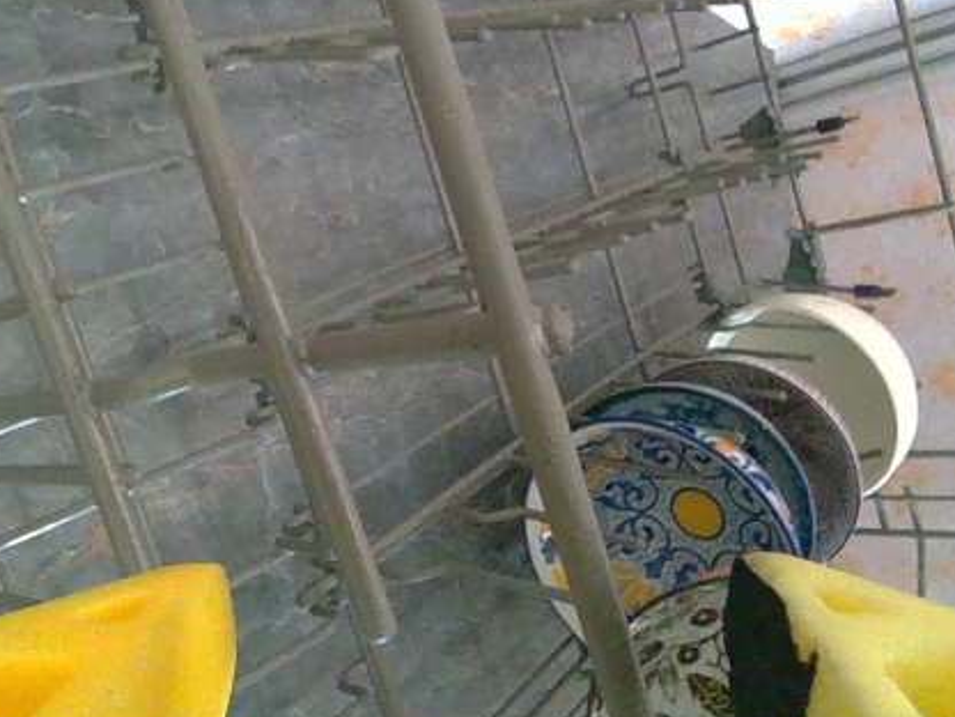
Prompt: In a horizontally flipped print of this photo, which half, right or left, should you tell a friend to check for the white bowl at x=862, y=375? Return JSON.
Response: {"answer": "left"}

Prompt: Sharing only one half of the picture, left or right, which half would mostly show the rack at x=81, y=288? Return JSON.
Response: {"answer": "left"}

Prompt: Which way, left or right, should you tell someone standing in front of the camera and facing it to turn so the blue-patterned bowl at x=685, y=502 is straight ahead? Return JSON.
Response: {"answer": "left"}

